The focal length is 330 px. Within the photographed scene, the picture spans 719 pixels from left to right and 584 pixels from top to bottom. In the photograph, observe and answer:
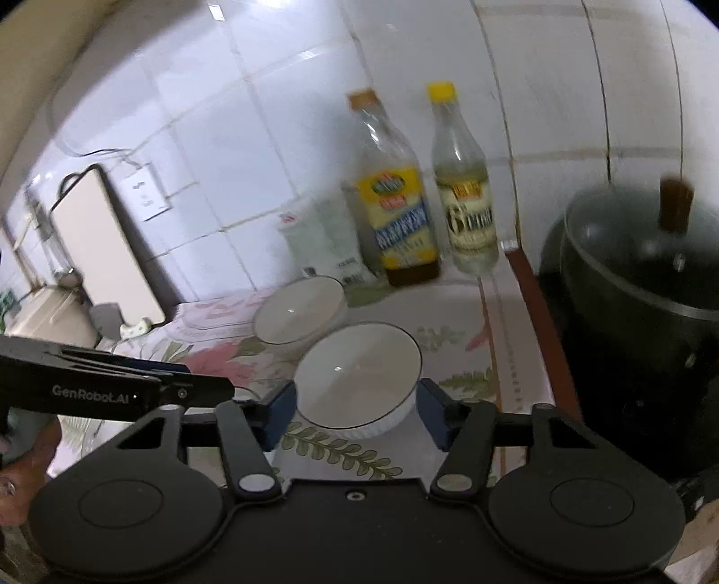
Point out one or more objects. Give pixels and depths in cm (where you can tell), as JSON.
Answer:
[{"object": "rice cooker", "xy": [50, 319]}, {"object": "cutting board", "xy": [108, 252], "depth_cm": 55.0}]

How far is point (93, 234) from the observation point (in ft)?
1.750

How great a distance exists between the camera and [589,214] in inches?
11.83

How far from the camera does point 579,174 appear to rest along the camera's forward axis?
358mm

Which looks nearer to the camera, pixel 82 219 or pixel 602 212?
pixel 602 212

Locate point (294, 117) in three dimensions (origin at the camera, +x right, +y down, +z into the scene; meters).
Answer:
(-0.082, -0.260, 0.387)

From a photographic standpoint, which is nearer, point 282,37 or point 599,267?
point 599,267

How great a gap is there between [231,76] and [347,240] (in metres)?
0.295

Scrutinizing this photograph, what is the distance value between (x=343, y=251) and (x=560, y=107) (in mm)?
365

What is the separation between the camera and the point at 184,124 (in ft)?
1.320

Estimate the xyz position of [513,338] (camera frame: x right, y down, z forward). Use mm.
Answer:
(169, 28, 333)

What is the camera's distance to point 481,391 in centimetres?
29.8

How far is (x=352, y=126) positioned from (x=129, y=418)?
1.330 ft

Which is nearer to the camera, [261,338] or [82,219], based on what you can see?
[261,338]

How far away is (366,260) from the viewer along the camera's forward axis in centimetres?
49.9

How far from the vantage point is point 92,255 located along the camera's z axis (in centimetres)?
56.9

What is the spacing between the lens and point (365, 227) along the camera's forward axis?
0.474 metres

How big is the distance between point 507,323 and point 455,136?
224mm
